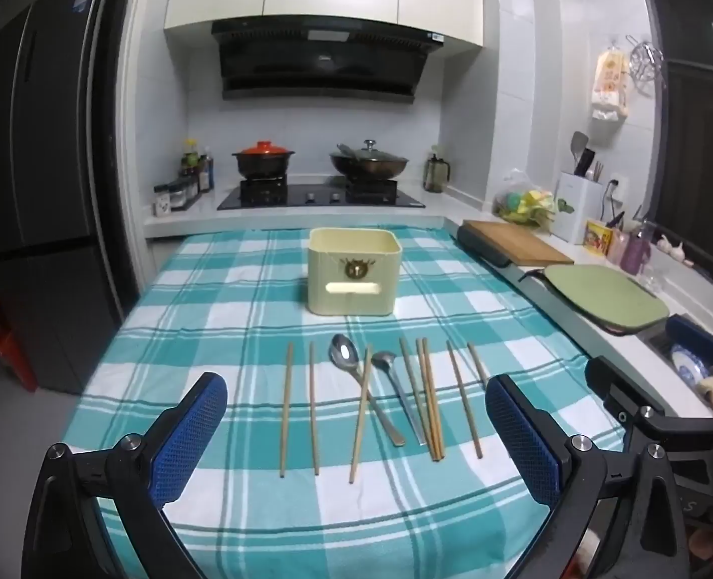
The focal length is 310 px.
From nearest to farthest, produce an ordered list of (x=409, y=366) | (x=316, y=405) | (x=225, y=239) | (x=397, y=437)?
(x=397, y=437) < (x=316, y=405) < (x=409, y=366) < (x=225, y=239)

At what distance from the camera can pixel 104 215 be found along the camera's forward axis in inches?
27.75

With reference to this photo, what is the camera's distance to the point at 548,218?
94.1cm

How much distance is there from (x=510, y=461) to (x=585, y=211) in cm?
96.0

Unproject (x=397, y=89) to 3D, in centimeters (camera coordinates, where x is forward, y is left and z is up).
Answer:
(119.8, -18.8, 91.5)

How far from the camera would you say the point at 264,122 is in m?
1.25

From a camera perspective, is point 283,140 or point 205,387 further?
point 283,140

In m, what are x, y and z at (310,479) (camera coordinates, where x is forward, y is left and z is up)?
(0.276, 0.048, -0.197)

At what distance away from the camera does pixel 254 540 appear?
0.20 meters

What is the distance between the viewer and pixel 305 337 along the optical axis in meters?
0.49

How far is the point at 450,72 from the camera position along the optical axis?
119.6 centimetres

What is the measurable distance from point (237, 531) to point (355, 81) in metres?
1.49

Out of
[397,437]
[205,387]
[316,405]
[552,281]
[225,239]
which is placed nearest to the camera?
[205,387]

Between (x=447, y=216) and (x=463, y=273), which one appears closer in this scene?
(x=463, y=273)

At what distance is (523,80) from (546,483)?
1.35 m

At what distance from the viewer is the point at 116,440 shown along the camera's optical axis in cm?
26.3

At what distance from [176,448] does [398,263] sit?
48.3 centimetres

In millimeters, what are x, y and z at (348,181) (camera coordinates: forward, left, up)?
(1253, 31, 456)

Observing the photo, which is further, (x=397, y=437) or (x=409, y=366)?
(x=409, y=366)

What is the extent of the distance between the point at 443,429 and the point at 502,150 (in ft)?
3.59

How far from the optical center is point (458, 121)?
122.3cm

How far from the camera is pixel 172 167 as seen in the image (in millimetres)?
1034

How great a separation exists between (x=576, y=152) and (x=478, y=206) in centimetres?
48.7
